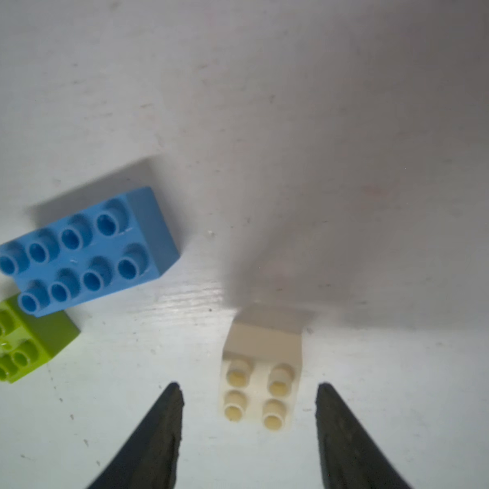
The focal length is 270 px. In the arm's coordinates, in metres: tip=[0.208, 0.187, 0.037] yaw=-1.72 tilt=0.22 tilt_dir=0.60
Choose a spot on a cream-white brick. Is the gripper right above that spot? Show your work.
Cream-white brick: at (261, 347)
Going straight down, the gripper lands at: (248, 374)
Error right in the picture ≈ 0.003 m
Error up in the picture ≈ 0.005 m
Picture right, in the arm's axes = (cos(yaw), sin(yaw)) = (cos(-1.72), sin(-1.72)) = (-0.149, -0.989)
Picture up, in the arm's axes = (-sin(yaw), cos(yaw)) = (0.989, -0.149)
Move = error right · picture right + error up · picture up = 0.003 · (-0.149, -0.989) + 0.005 · (0.989, -0.149) = (0.004, -0.004) m
Goal = tip + move = (0.208, 0.187) + (0.004, -0.004) = (0.212, 0.183) m
Distance to move = √(0.004² + (-0.004)²) = 0.006 m
Lined up (within 0.02 m)? 0.006 < 0.02, so yes
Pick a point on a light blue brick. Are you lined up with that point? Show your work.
Light blue brick: at (88, 250)
Going straight down, the gripper lands at: (248, 374)
Error right in the picture ≈ -0.063 m
Error up in the picture ≈ 0.043 m
Picture right, in the arm's axes = (cos(yaw), sin(yaw)) = (cos(-1.72), sin(-1.72)) = (-0.149, -0.989)
Picture up, in the arm's axes = (-sin(yaw), cos(yaw)) = (0.989, -0.149)
Move = error right · picture right + error up · picture up = -0.063 · (-0.149, -0.989) + 0.043 · (0.989, -0.149) = (0.052, 0.056) m
Goal = tip + move = (0.208, 0.187) + (0.052, 0.056) = (0.260, 0.243) m
Distance to move = √(0.052² + 0.056²) = 0.076 m
Lined up (within 0.02 m)? 0.076 ≥ 0.02, so no
